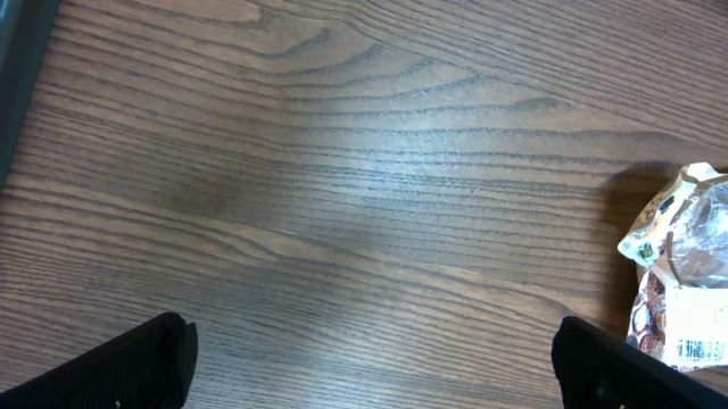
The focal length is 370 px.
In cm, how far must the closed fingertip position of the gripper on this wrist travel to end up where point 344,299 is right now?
13.4

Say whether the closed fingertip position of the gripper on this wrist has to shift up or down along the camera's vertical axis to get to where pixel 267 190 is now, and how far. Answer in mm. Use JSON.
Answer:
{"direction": "up", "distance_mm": 43}

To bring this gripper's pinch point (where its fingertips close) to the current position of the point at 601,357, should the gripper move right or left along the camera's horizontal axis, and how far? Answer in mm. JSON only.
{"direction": "right", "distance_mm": 51}

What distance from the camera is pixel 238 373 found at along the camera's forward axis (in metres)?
0.223

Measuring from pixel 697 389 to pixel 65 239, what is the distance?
265mm

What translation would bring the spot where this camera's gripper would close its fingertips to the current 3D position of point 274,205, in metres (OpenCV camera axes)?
(-0.052, -0.034, 0.121)

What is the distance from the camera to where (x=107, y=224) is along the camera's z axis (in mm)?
206

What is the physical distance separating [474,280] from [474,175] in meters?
0.067

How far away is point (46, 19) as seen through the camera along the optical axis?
0.188 m

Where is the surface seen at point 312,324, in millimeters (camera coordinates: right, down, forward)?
(-32, 73, 226)

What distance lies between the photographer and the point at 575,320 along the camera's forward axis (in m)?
0.089

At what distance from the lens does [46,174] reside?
0.200 metres

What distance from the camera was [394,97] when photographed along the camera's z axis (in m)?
0.219

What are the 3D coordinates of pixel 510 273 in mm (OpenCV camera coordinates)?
(94, 44, 239)

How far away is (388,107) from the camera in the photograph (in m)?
0.219

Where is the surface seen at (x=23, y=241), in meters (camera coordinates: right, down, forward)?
(-0.188, 0.020, 0.202)

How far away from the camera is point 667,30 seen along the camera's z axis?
237mm

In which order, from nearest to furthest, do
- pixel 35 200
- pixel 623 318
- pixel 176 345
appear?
pixel 176 345 → pixel 35 200 → pixel 623 318

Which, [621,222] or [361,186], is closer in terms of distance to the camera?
[361,186]

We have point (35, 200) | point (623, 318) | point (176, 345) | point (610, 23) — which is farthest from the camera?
point (623, 318)

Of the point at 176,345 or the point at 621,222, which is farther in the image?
the point at 621,222

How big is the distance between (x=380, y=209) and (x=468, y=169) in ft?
0.197

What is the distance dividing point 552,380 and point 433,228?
136 millimetres

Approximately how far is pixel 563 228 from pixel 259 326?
20.3 cm

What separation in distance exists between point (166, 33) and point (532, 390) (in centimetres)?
31.7

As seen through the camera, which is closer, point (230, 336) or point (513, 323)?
point (230, 336)

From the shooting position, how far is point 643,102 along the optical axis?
0.785 ft
